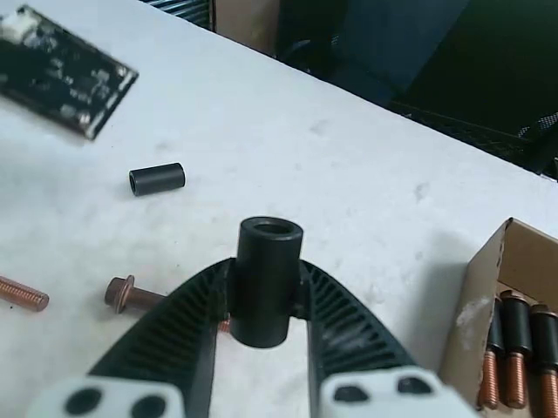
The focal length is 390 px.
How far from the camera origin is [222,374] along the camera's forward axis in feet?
0.647

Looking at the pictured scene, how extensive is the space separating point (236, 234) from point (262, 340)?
139 millimetres

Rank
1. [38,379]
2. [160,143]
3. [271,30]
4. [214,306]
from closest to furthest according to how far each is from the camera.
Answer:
[214,306]
[38,379]
[160,143]
[271,30]

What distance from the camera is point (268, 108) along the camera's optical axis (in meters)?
0.383

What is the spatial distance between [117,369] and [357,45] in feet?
1.381

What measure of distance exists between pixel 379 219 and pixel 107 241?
19.1 cm

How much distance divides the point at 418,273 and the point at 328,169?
11.2 centimetres

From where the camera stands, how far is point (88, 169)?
27.9cm

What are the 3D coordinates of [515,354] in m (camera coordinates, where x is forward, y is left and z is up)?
(0.224, -0.136, -0.085)

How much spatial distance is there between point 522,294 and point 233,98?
11.36 inches

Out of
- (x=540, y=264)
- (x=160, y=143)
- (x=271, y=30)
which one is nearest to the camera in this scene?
(x=540, y=264)

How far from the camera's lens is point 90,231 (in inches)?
9.55

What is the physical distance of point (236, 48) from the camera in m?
0.464

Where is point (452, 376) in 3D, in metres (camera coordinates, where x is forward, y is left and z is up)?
(0.197, -0.088, -0.086)

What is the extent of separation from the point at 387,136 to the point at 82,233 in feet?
0.934

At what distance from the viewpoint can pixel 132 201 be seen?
266 mm

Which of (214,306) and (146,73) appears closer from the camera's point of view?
(214,306)

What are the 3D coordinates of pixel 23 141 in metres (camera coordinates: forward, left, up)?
(0.287, 0.180, 0.045)

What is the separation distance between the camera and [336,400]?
2.84 inches

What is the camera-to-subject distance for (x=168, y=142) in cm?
31.7

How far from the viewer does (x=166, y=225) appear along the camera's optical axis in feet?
0.845

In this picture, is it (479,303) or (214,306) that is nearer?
(214,306)

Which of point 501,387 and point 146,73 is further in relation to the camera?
point 146,73
